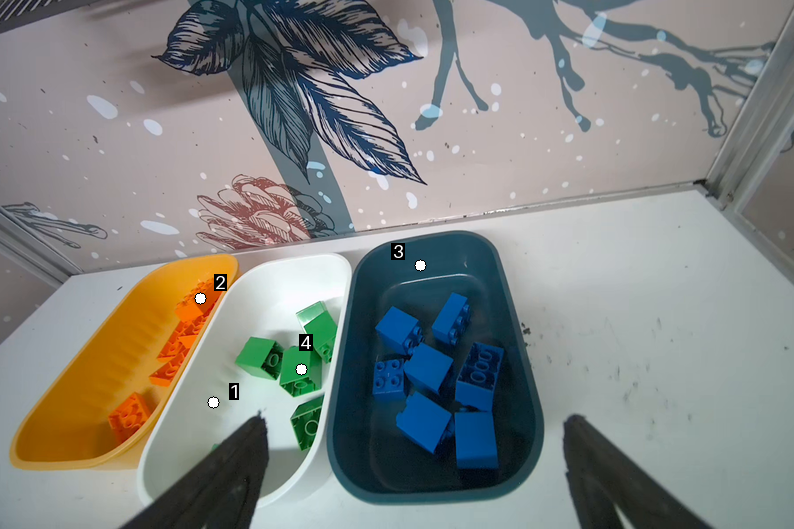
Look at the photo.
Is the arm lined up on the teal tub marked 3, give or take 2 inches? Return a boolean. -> False
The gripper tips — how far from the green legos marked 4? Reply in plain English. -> The green legos marked 4 sits 9.9 inches from the gripper's fingertips.
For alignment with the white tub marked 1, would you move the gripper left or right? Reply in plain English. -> To reach the white tub marked 1, the hand has to go left.
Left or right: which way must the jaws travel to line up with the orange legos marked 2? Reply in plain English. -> To center on the orange legos marked 2, the arm must translate left.
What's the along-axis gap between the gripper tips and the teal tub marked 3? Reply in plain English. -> Counting only the direction the gripper points, the teal tub marked 3 is ahead of the jaw tips by 10.8 inches.
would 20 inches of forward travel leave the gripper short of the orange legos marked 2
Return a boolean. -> False
